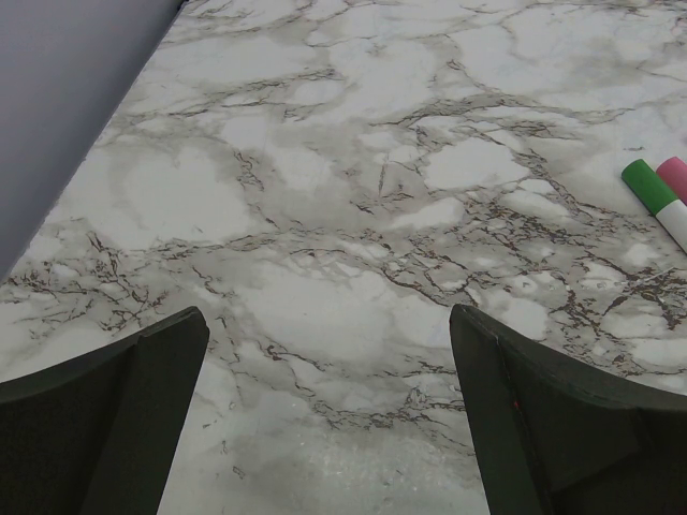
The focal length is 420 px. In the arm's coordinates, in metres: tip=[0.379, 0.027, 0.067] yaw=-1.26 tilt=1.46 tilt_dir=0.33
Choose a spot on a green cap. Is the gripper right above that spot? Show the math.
Green cap: at (649, 188)
Spot straight below the gripper: (346, 366)
Error right in the picture ≈ 0.158 m
Error up in the picture ≈ 0.080 m
Picture right, in the arm's axes = (cos(yaw), sin(yaw)) = (cos(-1.26), sin(-1.26)) = (0.306, -0.952)
Picture up, in the arm's axes = (-sin(yaw), cos(yaw)) = (0.952, 0.306)
Move = error right × picture right + error up × picture up = 0.158 × (0.306, -0.952) + 0.080 × (0.952, 0.306) = (0.125, -0.126) m
New position = tip + move = (0.379, 0.027) + (0.125, -0.126) = (0.504, -0.099) m
Length of the move = √(0.125² + (-0.126)²) = 0.177 m
Lined up (within 0.02 m)? 0.177 ≥ 0.02, so no
